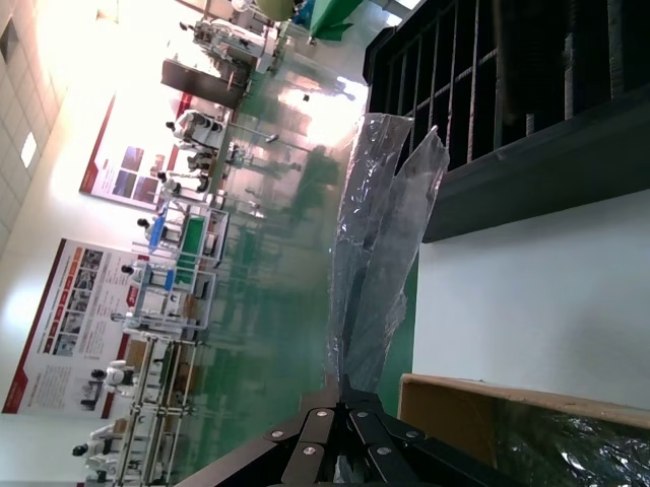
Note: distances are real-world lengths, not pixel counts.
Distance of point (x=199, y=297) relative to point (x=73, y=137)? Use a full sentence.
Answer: The vector from point (x=73, y=137) to point (x=199, y=297) has a length of 3364 mm.
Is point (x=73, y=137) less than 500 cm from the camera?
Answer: No
